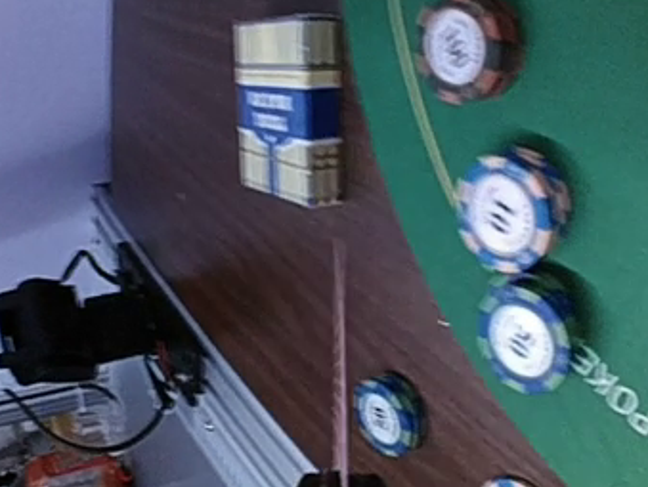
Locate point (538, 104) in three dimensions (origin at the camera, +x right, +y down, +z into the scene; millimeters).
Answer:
(72, -46, 205)

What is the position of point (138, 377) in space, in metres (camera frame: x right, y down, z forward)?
(-0.207, 0.154, 0.705)

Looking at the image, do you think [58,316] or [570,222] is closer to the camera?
[570,222]

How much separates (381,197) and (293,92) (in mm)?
65

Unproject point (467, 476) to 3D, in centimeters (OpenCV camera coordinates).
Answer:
(6.4, 10.7, 27.8)

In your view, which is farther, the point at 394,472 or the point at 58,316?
the point at 58,316

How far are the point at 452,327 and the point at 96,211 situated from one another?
57.9 cm

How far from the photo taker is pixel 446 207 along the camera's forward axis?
25.4cm

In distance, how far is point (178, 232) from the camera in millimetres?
516

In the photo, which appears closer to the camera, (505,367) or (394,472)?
(505,367)

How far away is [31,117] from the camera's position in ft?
2.153

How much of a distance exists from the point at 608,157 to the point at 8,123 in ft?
2.095

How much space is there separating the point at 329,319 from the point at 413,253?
88 millimetres

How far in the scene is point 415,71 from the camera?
0.252m

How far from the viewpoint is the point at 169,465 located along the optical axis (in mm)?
679

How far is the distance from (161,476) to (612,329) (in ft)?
2.125

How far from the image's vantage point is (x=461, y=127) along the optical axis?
23.8 centimetres

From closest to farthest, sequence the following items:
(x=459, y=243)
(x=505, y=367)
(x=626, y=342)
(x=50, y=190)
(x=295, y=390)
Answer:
(x=626, y=342) → (x=505, y=367) → (x=459, y=243) → (x=295, y=390) → (x=50, y=190)

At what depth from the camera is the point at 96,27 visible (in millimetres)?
644

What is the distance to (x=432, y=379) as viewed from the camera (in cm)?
28.4

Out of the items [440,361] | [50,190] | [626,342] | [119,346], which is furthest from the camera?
[50,190]

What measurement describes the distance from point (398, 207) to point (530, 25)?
10.3 cm

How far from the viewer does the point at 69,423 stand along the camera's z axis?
2.839 feet
